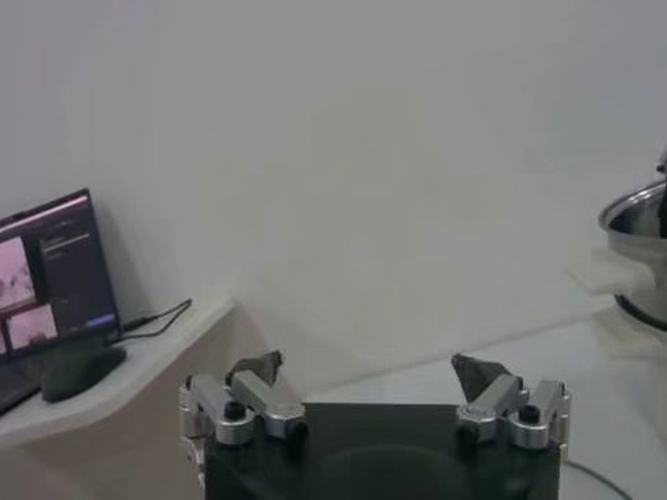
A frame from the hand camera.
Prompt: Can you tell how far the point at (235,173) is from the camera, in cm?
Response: 72.7 centimeters

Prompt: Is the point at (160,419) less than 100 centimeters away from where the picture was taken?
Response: Yes

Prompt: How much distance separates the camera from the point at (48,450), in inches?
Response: 35.6 inches

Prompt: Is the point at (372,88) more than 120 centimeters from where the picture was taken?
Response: No

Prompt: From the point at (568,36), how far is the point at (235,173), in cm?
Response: 52.8 centimeters

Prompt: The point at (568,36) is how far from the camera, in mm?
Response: 602 millimeters

